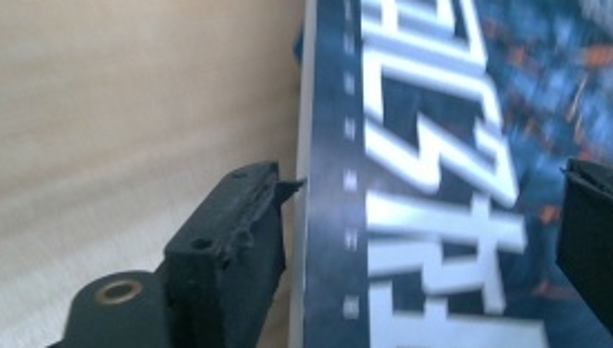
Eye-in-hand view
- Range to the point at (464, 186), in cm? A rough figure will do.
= 11
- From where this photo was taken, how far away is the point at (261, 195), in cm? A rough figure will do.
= 9
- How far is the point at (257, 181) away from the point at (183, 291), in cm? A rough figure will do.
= 3
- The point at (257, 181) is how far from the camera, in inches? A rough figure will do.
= 4
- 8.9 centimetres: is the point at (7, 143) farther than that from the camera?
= yes
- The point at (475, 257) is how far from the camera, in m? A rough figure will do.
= 0.10
